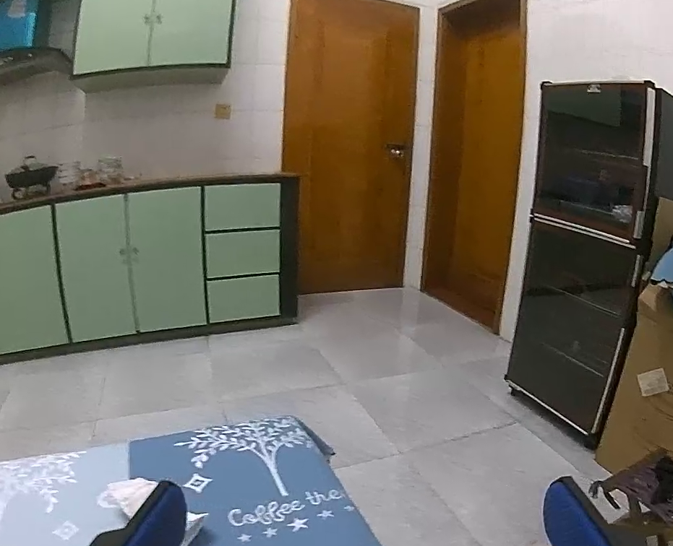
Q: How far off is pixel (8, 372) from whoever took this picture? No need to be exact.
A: Roughly 1.7 m.
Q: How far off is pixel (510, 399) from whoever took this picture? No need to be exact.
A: Roughly 1.6 m.
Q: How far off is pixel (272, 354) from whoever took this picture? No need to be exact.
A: Roughly 2.0 m.
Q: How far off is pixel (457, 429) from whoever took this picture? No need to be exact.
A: Roughly 1.4 m.
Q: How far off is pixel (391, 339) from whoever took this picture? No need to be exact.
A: Roughly 2.2 m.
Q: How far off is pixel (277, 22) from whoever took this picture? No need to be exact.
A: Roughly 2.4 m.
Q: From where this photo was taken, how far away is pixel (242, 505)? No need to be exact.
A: Roughly 0.4 m.
